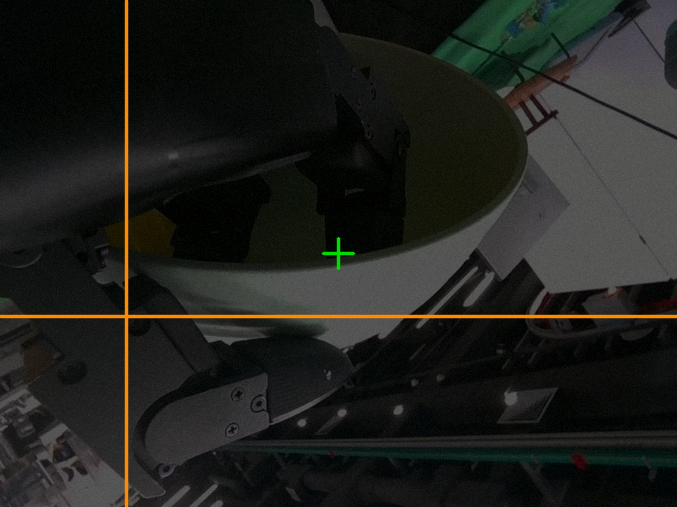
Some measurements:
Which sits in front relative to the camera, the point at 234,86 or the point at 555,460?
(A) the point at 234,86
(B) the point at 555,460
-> (A) the point at 234,86
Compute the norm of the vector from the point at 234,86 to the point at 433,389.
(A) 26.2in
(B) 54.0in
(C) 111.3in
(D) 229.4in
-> (D) 229.4in
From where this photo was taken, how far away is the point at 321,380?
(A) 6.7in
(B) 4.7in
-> (B) 4.7in
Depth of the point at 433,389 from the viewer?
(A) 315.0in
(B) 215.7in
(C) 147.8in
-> (B) 215.7in
